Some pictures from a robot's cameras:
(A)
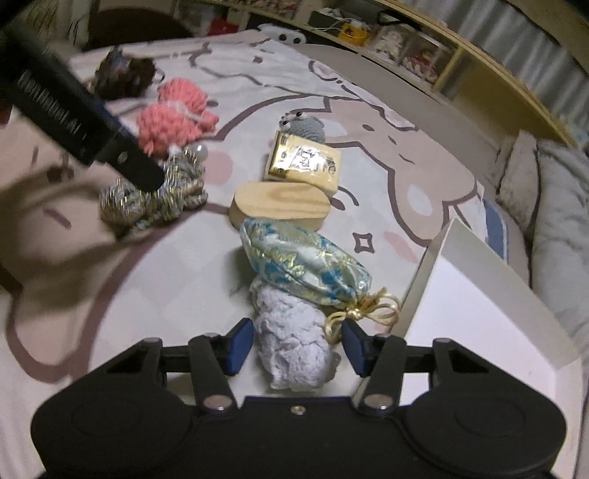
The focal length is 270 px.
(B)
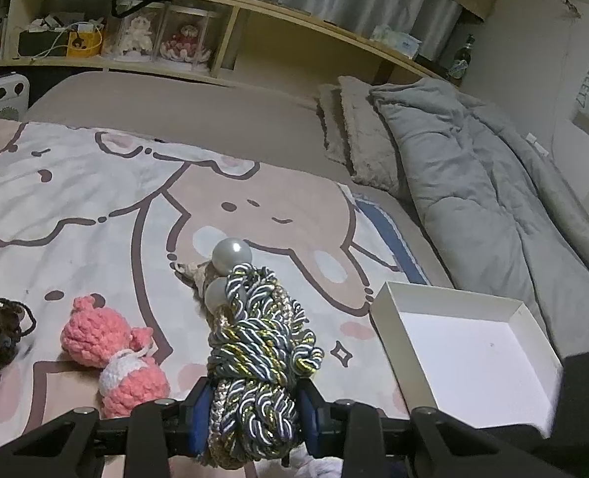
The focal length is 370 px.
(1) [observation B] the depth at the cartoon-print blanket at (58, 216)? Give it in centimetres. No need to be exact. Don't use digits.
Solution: thirty-nine centimetres
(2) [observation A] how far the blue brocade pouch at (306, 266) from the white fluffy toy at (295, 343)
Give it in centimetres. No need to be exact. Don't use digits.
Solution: four centimetres
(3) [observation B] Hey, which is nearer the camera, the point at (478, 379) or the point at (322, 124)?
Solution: the point at (478, 379)
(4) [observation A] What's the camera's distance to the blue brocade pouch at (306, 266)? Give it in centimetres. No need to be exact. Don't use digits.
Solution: sixteen centimetres
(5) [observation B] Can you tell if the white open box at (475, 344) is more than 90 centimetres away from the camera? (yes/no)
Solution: no
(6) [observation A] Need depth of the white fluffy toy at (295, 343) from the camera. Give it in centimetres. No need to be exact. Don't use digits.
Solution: fourteen centimetres
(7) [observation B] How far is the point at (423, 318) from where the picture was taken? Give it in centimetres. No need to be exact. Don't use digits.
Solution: forty-nine centimetres
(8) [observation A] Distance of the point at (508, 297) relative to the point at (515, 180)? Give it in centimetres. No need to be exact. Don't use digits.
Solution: fifty-two centimetres
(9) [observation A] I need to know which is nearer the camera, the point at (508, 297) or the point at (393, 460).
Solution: the point at (393, 460)
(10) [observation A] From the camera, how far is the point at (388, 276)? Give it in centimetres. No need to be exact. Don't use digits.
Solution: twenty-five centimetres
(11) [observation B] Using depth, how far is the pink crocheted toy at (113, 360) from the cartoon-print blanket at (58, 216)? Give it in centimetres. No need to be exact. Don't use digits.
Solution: twenty-five centimetres
